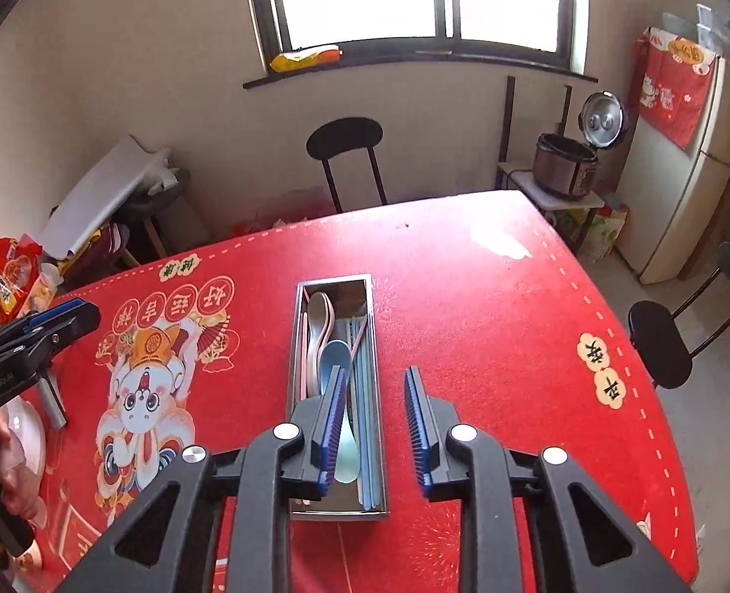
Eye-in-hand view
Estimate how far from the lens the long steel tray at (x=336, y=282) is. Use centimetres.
40.0 cm.
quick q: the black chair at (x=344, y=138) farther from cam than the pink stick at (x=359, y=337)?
Yes.
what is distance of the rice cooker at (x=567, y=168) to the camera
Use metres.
0.912 m.
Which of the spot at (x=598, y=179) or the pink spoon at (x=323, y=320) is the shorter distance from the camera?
The pink spoon at (x=323, y=320).
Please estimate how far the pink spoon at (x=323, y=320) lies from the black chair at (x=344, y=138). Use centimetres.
71.6 cm.
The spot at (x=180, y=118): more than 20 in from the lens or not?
Yes.
